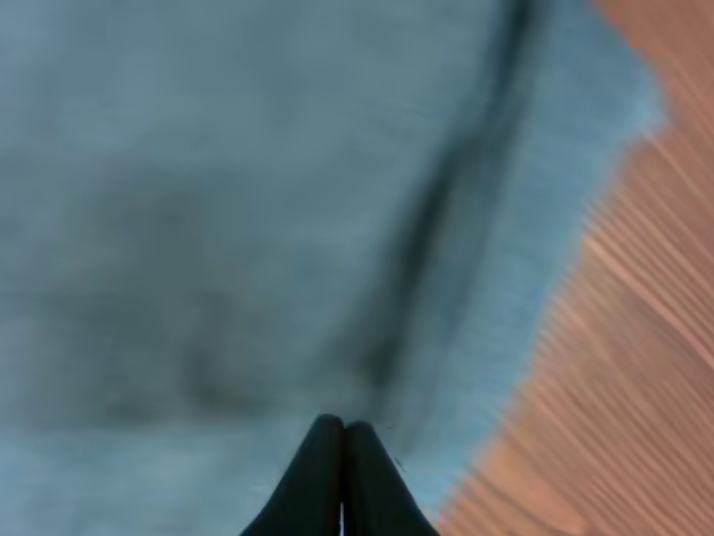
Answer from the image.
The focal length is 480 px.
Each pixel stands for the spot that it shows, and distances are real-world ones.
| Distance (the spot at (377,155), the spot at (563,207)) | 0.080 metres. |
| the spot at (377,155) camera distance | 0.175 metres. |
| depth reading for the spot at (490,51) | 0.178 metres. |
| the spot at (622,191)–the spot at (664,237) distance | 0.028 metres. |
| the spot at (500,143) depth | 0.186 metres. |
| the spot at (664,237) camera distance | 0.205 metres. |
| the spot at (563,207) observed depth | 0.196 metres. |
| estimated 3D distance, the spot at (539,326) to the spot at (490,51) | 0.110 metres. |
